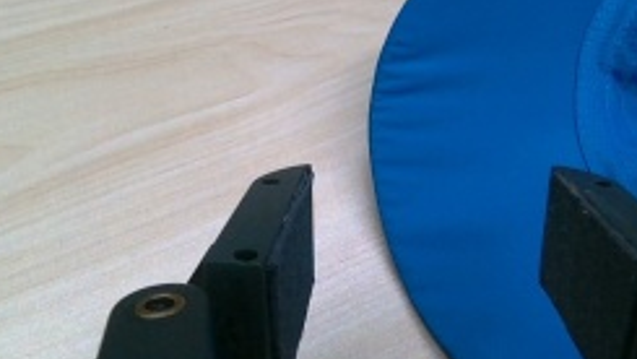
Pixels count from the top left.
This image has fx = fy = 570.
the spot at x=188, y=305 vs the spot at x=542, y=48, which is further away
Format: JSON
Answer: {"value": "spot at x=542, y=48"}
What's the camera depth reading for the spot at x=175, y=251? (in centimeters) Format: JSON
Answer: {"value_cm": 16.6}
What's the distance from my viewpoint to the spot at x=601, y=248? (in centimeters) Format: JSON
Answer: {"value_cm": 8.1}
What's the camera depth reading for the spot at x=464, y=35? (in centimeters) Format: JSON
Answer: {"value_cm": 17.0}
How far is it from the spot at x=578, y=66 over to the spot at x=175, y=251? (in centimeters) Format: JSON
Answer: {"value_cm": 13.6}
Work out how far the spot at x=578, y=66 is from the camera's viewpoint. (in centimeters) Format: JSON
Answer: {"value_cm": 17.4}
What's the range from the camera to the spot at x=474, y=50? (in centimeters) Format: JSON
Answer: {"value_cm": 17.0}
